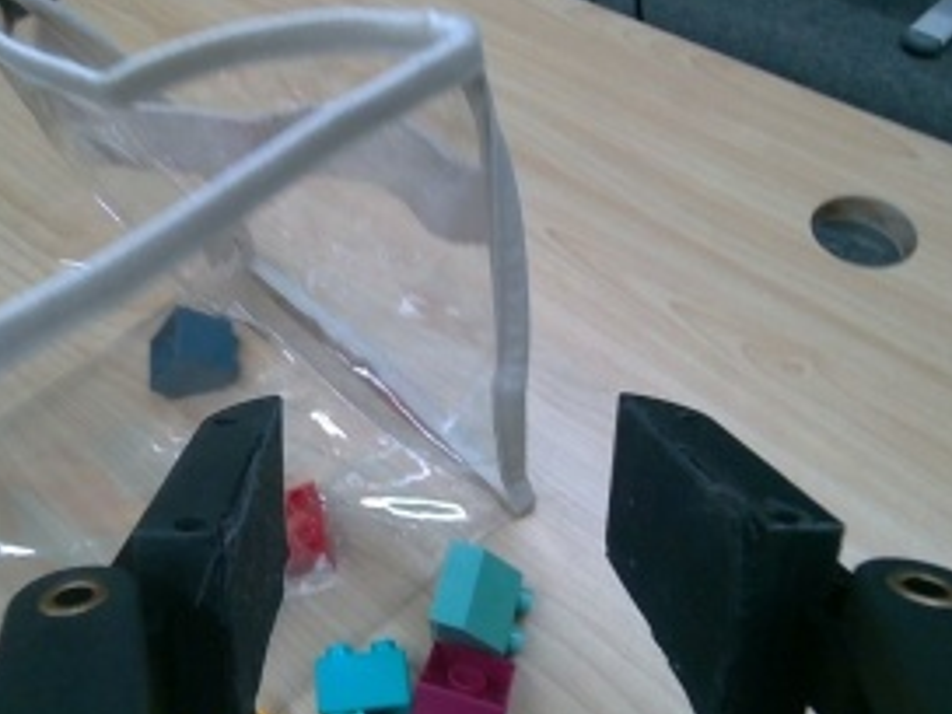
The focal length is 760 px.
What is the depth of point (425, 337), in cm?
37.0
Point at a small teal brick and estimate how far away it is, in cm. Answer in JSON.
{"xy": [362, 680], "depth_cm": 26.0}
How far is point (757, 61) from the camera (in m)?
1.426
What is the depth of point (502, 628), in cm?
27.7
